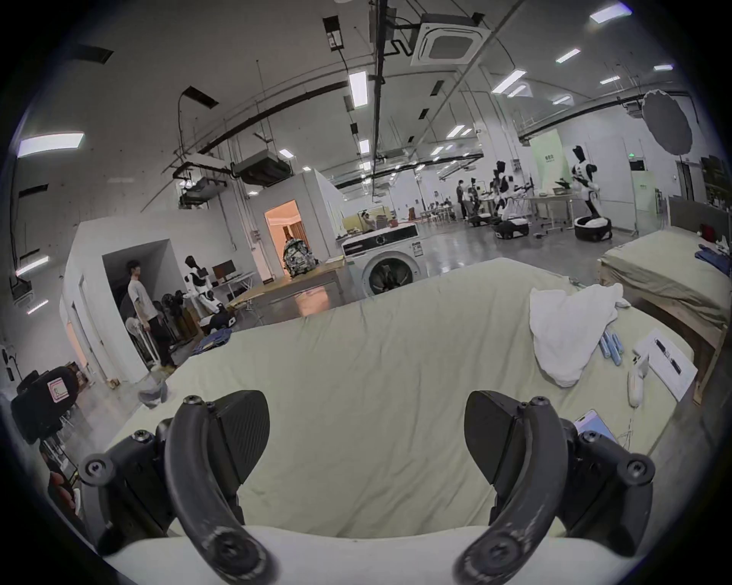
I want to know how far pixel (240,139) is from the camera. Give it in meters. 5.05 m
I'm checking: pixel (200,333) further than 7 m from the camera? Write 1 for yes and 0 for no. 0
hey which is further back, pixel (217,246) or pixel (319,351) pixel (217,246)
